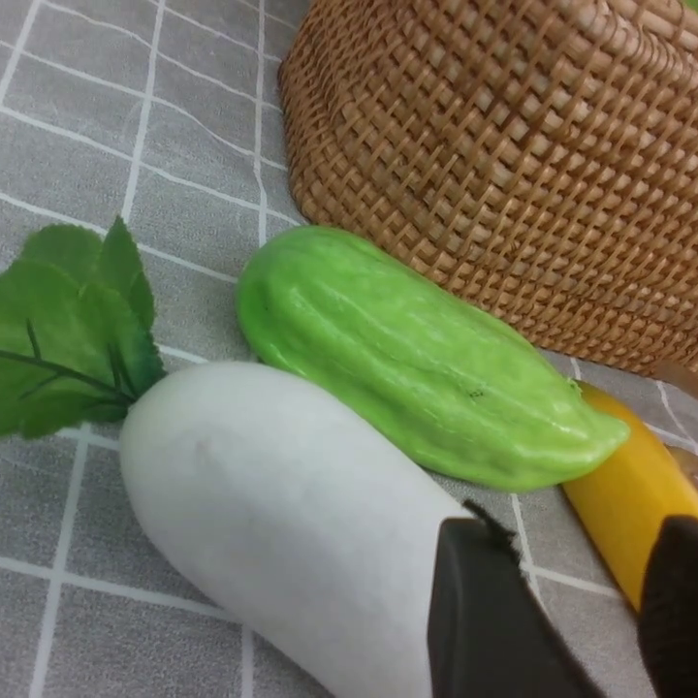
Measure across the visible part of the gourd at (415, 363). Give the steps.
Physical size ≈ 13.0 cm
Edge pixels: (253, 256), (583, 473)
Apparent size = √((583 − 253)² + (473 − 256)²) = 395 px
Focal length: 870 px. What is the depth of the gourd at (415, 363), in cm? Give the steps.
Distance from the camera = focal length × physical size ÷ apparent size = 870 × 13.0 ÷ 395 = 28.6 cm
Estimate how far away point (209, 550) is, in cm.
19.0
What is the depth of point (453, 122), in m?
0.30
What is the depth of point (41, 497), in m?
0.22
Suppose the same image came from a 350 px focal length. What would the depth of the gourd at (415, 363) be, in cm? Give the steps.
Distance from the camera = focal length × physical size ÷ apparent size = 350 × 13.0 ÷ 395 = 11.5 cm
